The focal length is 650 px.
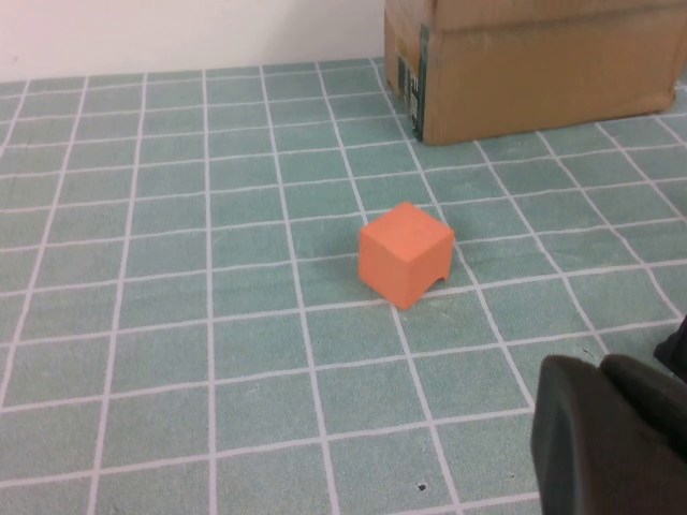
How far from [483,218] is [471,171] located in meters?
0.054

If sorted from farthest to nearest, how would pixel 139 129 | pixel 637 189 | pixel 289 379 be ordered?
pixel 139 129 → pixel 637 189 → pixel 289 379

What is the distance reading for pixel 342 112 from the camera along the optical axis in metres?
0.510

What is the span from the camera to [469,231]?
395 mm

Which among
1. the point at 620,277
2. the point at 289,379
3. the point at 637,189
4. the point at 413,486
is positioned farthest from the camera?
the point at 637,189

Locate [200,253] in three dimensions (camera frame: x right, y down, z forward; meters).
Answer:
(-0.082, -0.011, 0.384)

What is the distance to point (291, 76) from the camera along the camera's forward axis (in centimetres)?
55.8

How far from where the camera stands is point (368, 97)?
1.731ft

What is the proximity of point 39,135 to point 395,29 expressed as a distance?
28.0 centimetres

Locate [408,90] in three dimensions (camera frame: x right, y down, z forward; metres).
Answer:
(0.051, -0.134, 0.483)

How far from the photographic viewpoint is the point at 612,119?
489 mm

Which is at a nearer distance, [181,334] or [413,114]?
[181,334]

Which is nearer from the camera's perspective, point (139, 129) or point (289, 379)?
point (289, 379)

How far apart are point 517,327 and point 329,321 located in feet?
0.319

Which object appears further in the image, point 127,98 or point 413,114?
point 127,98

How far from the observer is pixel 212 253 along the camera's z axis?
0.384m

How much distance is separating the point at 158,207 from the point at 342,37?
0.251 meters

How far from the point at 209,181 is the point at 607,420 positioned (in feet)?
1.261

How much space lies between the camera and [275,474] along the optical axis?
275 mm

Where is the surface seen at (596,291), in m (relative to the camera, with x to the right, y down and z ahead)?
(0.138, 0.010, 0.354)

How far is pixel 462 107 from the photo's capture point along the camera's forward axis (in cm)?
45.3

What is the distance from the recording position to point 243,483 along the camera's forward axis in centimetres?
27.2
